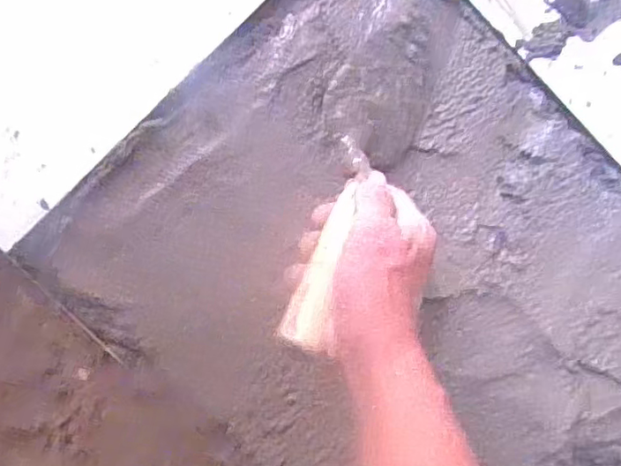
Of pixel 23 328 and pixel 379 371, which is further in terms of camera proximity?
pixel 23 328

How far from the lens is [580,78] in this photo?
0.50 metres

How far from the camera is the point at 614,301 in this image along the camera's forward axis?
0.52 metres

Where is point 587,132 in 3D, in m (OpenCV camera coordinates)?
(0.231, -0.083, 0.504)

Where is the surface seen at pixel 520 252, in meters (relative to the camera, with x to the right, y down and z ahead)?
(0.177, 0.017, 0.508)

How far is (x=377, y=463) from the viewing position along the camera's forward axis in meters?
0.30

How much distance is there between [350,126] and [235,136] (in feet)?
0.32

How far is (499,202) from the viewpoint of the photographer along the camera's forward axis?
50.6 centimetres

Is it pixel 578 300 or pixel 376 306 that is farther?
pixel 578 300

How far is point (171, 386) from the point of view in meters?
0.50

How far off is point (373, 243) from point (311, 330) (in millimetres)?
67

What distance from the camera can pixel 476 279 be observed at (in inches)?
19.88

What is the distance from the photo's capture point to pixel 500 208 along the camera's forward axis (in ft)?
1.66

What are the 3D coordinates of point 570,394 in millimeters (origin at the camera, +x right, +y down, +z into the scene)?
(223, 138, 519)

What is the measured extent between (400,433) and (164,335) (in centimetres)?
25.6

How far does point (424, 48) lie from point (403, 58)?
0.076 feet

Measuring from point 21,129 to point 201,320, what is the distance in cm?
20.3

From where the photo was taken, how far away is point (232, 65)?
479mm

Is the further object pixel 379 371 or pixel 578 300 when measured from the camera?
pixel 578 300

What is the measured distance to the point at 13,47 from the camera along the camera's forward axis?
46.3 cm

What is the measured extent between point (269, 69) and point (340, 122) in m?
0.08
